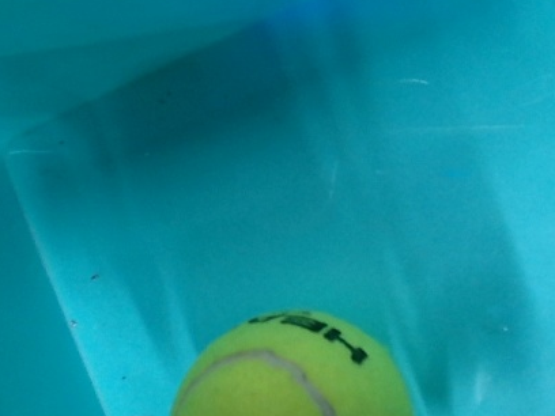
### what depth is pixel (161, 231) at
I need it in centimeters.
18.7

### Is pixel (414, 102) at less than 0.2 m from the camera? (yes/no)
Yes.

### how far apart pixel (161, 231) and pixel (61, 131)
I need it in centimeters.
5.0

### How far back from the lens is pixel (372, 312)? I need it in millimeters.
164

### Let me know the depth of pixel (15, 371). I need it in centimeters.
18.0

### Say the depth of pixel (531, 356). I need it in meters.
0.149

